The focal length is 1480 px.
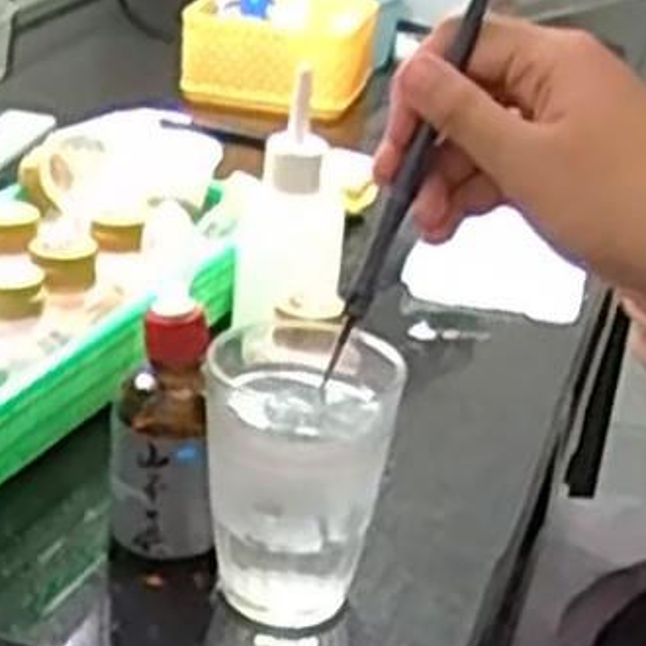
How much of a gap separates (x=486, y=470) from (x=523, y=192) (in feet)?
0.678

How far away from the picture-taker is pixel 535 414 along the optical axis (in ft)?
2.355

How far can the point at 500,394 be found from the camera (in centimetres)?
71.8

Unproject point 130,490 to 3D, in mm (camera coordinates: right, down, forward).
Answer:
(-70, 61, 532)

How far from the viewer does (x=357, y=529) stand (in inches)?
20.10

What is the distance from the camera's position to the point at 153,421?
0.523m

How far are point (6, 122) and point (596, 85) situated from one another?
0.599 meters

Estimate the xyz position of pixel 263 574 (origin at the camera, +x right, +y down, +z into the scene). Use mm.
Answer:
(-21, 89, 518)

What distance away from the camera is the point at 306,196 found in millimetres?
666

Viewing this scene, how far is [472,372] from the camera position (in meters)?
0.726

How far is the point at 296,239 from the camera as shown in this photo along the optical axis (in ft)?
2.206

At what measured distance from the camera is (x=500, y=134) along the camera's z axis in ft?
1.525

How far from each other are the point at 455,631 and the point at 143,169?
0.306m

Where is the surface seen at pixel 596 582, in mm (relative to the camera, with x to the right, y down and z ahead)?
(169, 161, 929)

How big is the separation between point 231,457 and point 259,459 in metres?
0.012

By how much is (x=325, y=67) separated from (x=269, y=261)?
1.513ft

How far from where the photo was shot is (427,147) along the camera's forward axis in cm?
48.5

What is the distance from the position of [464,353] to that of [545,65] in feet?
0.965
